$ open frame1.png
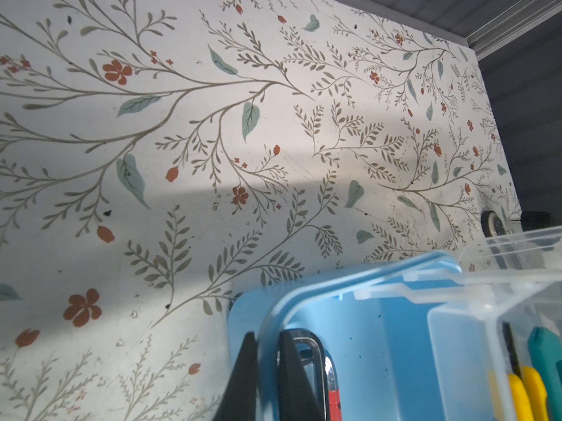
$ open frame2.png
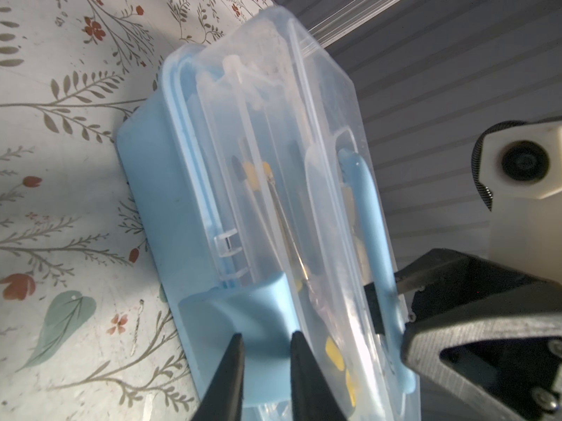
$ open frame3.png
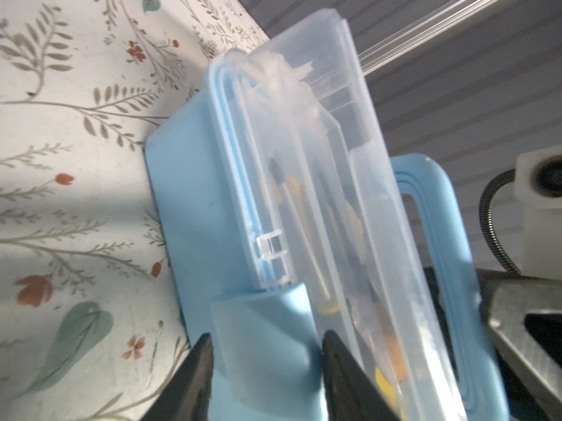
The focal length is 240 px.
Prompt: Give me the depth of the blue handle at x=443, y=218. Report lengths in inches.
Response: 4.1 inches

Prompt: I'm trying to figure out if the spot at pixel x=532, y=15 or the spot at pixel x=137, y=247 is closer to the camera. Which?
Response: the spot at pixel x=137, y=247

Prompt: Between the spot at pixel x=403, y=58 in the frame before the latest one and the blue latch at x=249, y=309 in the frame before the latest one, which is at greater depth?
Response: the spot at pixel x=403, y=58 in the frame before the latest one

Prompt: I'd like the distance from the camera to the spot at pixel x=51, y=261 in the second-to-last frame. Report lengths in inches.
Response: 4.4 inches

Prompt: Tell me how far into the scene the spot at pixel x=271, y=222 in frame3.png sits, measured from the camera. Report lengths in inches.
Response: 3.7 inches

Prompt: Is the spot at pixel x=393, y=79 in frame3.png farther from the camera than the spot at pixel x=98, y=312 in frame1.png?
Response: yes

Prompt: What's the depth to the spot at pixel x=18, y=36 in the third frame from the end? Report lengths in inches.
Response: 4.8 inches

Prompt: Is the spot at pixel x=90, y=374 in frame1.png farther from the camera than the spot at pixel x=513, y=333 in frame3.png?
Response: yes

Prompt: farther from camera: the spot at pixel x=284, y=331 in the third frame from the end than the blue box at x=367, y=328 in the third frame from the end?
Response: no

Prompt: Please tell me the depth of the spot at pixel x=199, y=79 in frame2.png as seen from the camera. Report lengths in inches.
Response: 3.9 inches

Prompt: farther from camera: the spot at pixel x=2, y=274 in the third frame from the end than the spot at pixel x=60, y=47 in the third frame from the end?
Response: no

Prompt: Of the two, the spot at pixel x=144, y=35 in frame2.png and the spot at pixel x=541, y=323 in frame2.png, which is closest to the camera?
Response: the spot at pixel x=541, y=323 in frame2.png

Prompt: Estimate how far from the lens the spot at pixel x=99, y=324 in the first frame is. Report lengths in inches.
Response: 4.7 inches

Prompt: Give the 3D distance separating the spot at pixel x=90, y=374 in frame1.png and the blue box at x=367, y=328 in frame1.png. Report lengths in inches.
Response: 7.5 inches

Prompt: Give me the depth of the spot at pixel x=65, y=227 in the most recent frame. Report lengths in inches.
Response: 4.0 inches

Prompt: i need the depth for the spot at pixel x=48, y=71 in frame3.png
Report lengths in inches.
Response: 4.4 inches

